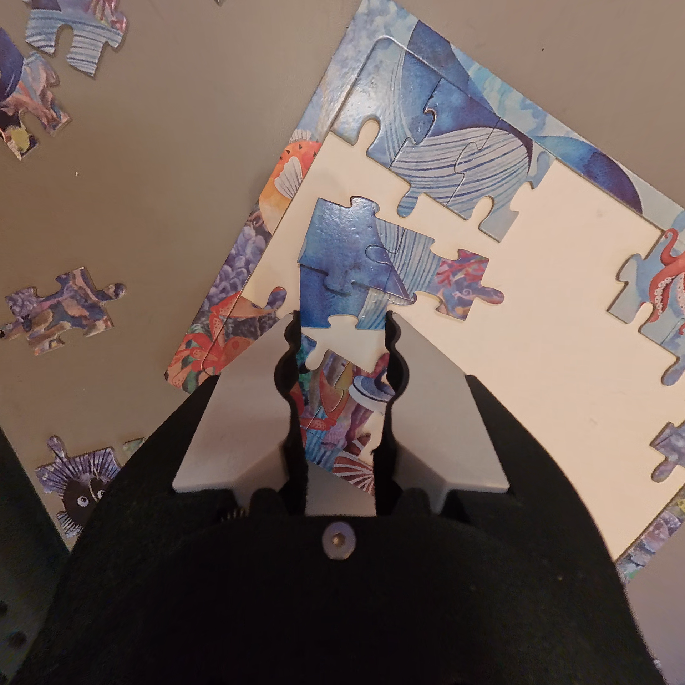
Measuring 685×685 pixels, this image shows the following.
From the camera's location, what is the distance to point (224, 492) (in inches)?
2.39

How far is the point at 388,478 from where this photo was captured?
167 mm

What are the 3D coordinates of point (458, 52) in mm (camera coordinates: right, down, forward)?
(55, -137, 136)

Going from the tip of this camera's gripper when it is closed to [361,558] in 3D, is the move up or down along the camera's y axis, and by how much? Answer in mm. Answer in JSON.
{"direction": "down", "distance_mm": 51}

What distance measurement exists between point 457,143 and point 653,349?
0.152 metres

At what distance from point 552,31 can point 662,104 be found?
2.53 inches

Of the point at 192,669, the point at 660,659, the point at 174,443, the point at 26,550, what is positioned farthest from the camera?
the point at 660,659

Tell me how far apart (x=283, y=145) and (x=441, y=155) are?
0.079m

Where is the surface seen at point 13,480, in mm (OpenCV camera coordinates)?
(-189, 79, 165)

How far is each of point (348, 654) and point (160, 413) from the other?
0.536 ft

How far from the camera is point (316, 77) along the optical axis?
13.8 centimetres

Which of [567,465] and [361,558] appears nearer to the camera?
[361,558]

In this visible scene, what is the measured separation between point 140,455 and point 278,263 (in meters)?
0.109

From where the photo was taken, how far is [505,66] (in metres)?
0.137

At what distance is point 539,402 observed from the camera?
0.161 meters

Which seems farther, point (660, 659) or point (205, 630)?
point (660, 659)

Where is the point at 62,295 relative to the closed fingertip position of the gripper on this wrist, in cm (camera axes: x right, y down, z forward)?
(-15.0, -1.0, 0.1)

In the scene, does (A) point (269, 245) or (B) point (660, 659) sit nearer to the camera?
(A) point (269, 245)

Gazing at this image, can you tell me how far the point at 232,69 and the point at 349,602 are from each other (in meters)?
0.202

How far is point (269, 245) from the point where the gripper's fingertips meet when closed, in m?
0.053

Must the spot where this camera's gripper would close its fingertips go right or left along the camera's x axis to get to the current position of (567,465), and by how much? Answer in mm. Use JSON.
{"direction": "right", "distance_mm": 129}

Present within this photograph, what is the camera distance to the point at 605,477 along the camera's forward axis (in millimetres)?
167

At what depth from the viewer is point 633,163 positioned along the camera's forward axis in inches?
5.61

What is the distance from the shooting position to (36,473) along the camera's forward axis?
0.554 feet

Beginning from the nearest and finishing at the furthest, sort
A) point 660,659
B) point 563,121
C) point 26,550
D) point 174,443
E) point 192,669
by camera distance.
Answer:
point 192,669 → point 174,443 → point 563,121 → point 26,550 → point 660,659

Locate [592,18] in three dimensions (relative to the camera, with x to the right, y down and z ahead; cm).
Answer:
(11.6, -15.0, 13.3)

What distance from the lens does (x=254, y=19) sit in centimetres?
13.4
